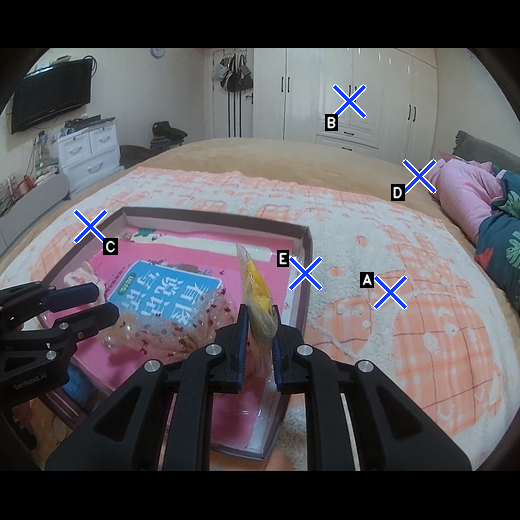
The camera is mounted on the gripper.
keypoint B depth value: 155.9 cm.
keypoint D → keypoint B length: 139.5 cm.
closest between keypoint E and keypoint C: Keypoint E.
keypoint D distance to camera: 94.4 cm.
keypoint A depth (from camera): 18.8 cm.
